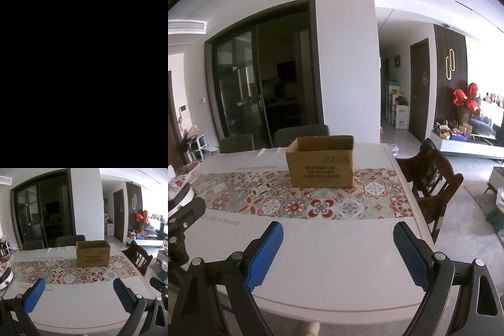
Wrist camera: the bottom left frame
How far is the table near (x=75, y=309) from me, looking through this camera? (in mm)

320 mm

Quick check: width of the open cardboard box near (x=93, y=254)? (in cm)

22.7 cm

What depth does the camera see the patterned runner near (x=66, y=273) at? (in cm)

55.6 cm

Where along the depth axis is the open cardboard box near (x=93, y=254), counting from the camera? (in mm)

539 mm

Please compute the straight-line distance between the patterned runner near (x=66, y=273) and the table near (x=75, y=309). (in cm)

27.5 cm

